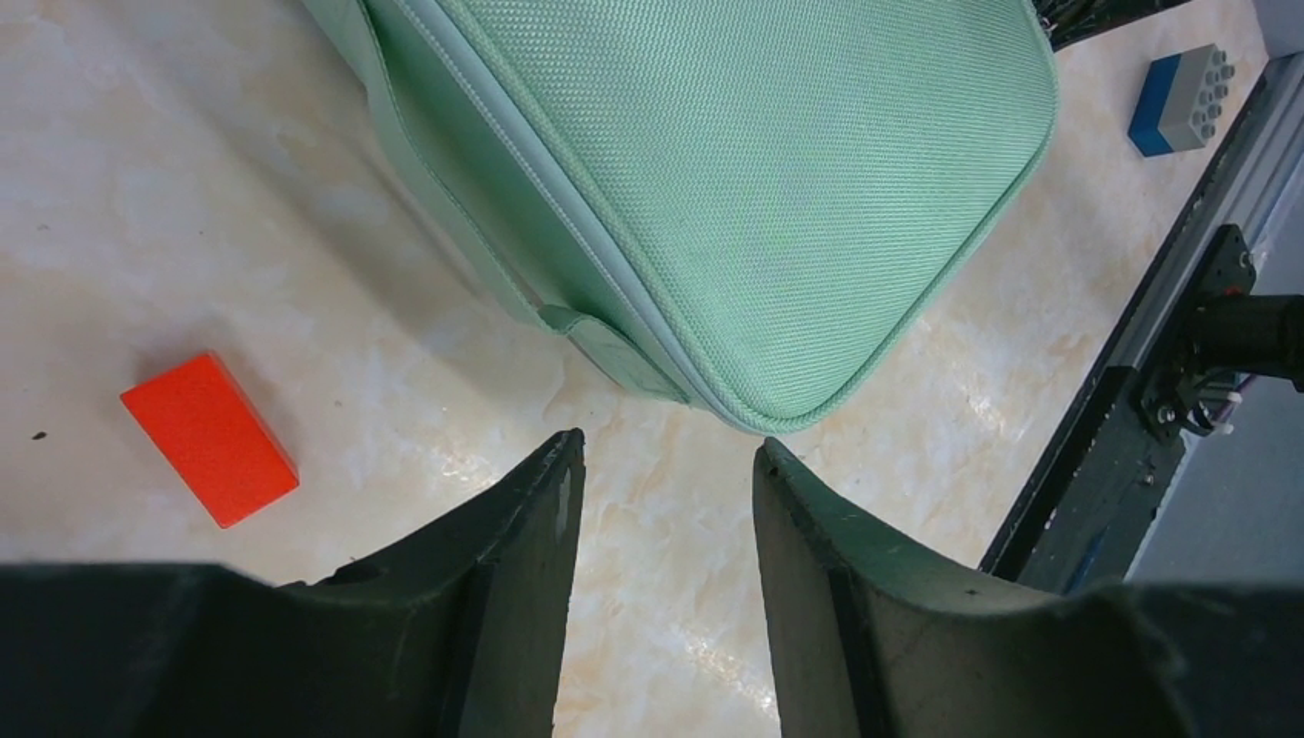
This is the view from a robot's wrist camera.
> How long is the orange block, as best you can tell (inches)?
2.0
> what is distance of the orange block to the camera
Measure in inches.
7.9
